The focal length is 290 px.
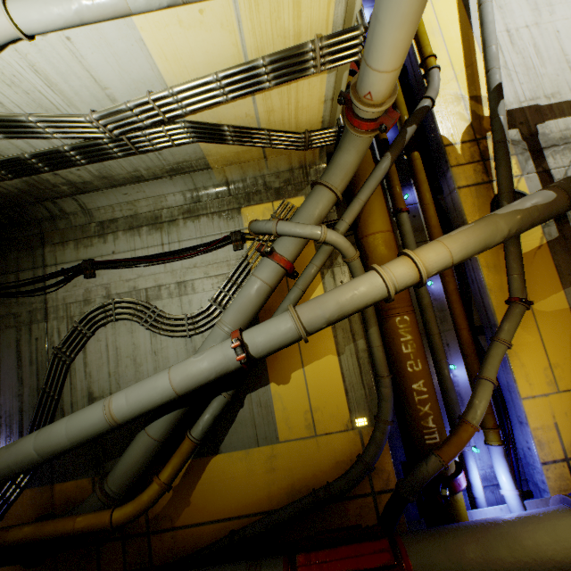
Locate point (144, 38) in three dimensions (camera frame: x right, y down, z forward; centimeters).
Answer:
(-152, -265, 306)

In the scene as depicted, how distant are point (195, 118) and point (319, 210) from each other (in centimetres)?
237

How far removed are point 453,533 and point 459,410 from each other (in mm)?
1816

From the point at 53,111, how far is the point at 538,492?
375 inches

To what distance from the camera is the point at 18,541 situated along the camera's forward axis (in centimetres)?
399

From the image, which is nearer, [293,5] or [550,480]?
[293,5]

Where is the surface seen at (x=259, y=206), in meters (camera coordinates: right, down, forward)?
(-0.53, -1.60, 5.79)

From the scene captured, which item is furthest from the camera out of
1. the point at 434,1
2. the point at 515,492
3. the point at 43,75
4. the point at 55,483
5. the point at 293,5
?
the point at 434,1

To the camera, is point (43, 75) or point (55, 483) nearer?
point (43, 75)

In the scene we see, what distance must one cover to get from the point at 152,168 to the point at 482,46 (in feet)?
22.6

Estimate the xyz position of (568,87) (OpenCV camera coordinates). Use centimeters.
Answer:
(585, -408, 589)

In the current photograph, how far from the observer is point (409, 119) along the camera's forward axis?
5559 millimetres

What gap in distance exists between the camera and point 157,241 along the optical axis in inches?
227

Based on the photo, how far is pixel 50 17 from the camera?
2.51 m

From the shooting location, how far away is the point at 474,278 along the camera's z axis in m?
5.61

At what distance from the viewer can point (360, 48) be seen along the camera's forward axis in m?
3.47

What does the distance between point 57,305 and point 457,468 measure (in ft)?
25.9

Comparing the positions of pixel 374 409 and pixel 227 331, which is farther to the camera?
pixel 374 409

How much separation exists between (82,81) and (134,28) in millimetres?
983

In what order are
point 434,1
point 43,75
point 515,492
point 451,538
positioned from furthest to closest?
point 434,1, point 515,492, point 451,538, point 43,75

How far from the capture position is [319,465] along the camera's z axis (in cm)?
497

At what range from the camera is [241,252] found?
5648 millimetres

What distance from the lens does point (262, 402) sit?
518 cm
